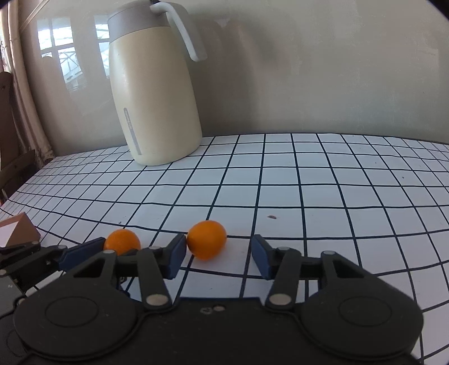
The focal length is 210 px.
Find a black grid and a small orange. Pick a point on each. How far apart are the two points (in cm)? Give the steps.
Black grid: at (379, 193), depth: about 19.2 cm
Small orange: at (206, 238), depth: about 13.7 cm
Offset across the image: about 19.5 cm
Depth offset = 19.2 - 13.7 = 5.5 cm
Straight-line distance = sqrt(offset across the image^2 + depth offset^2) = sqrt(19.5^2 + 5.5^2) = 20.3 cm
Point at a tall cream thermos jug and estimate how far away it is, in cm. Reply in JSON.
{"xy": [148, 72], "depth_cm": 25.0}
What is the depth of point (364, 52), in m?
0.25
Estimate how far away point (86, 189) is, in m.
0.31
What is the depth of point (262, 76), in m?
0.34
